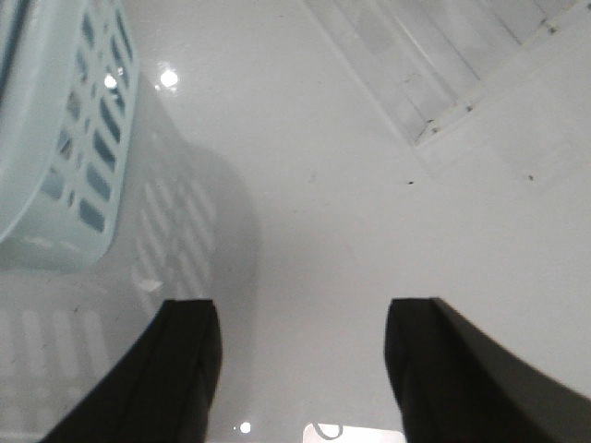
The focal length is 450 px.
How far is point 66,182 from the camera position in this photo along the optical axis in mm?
212

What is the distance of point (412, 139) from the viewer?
0.339m

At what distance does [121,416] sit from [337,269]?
0.805 ft

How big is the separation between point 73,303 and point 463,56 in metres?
0.336

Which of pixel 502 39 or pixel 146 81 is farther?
pixel 502 39

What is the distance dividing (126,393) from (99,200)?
203mm

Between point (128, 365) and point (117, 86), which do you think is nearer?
point (128, 365)

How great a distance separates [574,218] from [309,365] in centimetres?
21.6

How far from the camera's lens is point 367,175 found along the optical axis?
1.087 ft

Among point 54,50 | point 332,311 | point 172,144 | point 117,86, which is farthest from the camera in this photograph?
point 172,144

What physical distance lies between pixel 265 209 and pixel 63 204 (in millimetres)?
141

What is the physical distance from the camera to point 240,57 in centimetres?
35.1

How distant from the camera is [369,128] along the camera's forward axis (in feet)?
1.117

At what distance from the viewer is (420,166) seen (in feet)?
1.097

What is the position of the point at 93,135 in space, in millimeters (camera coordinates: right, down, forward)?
(-106, -40, 244)

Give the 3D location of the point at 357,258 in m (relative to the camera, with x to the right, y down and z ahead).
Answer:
(0.045, 0.033, 0.316)

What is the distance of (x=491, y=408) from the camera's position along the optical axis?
0.078 meters

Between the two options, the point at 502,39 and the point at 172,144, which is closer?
the point at 172,144

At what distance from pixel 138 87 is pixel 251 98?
84 mm

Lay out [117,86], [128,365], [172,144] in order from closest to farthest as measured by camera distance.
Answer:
[128,365] < [117,86] < [172,144]

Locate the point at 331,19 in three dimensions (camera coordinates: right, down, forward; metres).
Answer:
(0.031, -0.152, 0.363)

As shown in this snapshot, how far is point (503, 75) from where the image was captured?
35.6 centimetres

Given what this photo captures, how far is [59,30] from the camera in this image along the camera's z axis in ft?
0.485
